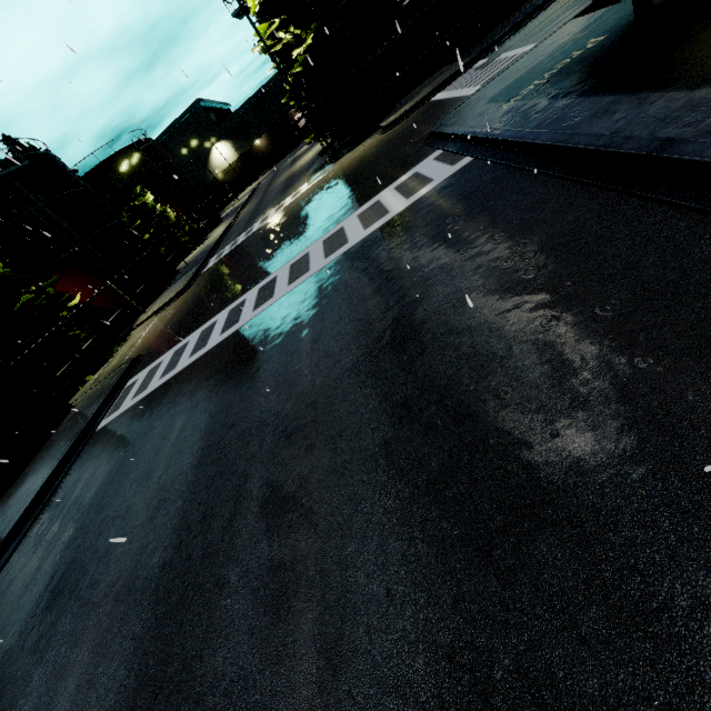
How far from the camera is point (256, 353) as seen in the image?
8477 mm

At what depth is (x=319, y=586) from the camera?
3.43 metres

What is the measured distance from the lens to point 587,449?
2.87 m

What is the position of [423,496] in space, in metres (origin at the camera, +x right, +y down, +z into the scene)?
(0.66, 1.36, 3.43)

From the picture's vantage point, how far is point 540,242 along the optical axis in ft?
16.5

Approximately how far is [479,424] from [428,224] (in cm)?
545

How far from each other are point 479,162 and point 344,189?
829cm

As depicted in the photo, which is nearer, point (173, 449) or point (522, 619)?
point (522, 619)

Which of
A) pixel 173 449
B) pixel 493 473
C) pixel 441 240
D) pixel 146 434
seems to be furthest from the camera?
pixel 146 434

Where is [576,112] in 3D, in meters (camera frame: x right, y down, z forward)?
(4.10, -4.51, 6.61)

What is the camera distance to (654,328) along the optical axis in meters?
3.23

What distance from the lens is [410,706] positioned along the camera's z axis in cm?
243

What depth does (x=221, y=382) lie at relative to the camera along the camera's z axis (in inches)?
335

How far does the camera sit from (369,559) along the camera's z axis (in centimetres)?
332

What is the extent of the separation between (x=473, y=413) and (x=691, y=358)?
1809mm

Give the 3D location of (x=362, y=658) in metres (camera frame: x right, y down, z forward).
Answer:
(0.06, 2.38, 2.79)

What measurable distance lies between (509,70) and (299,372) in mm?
12572

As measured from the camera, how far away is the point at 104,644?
4633 millimetres

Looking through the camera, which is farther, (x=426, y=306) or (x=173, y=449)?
(x=173, y=449)

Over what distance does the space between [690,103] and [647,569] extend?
5956mm

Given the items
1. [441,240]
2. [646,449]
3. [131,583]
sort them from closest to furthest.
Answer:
[646,449]
[131,583]
[441,240]

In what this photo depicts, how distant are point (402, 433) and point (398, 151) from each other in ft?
45.5
